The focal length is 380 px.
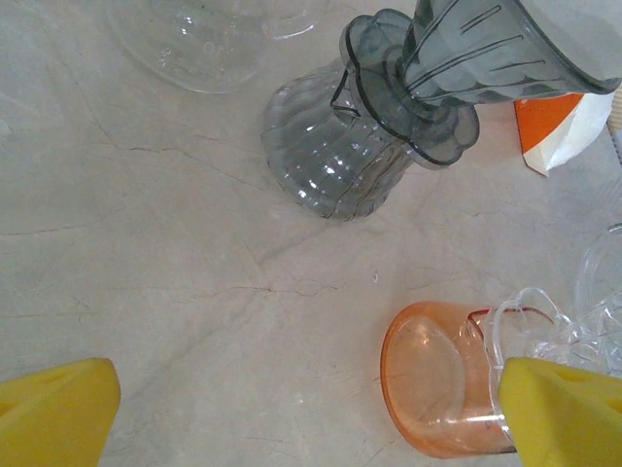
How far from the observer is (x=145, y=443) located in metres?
0.179

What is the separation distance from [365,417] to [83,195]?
0.213 metres

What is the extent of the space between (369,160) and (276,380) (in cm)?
13.9

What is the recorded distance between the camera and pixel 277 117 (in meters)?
0.251

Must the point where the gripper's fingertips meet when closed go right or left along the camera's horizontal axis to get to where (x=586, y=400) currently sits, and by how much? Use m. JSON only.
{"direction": "right", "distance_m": 0.050}

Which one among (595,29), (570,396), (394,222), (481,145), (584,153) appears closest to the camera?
(570,396)

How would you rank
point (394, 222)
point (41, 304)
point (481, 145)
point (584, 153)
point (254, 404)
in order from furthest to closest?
point (584, 153), point (481, 145), point (394, 222), point (254, 404), point (41, 304)

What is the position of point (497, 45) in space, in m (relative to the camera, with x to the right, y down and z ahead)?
(0.070, -0.069, 0.137)

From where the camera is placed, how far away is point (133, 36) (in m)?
0.239

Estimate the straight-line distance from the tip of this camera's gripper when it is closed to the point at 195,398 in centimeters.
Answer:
12.8

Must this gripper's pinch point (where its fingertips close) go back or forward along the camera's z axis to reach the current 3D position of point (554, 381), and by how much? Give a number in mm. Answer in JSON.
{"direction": "back", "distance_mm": 18}

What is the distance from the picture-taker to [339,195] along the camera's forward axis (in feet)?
0.799

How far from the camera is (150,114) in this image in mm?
230

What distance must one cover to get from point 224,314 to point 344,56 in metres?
0.152

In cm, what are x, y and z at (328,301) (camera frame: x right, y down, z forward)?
(1.5, 4.4, 25.6)

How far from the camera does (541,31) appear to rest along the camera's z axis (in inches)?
4.90

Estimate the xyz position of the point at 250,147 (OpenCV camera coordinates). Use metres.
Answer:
(-0.038, -0.060, 0.261)

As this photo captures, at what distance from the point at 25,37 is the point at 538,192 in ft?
1.677

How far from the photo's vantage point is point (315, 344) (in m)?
0.241

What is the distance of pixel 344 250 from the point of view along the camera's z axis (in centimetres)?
27.7

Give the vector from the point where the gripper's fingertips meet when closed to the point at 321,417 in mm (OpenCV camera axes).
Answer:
(9, 75, 136)

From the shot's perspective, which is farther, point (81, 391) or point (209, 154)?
point (209, 154)

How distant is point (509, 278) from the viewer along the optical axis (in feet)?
1.235

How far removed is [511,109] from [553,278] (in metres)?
0.223

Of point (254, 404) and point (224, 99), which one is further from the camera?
point (224, 99)

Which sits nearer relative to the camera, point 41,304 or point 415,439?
point 41,304

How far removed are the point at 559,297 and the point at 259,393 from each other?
366mm
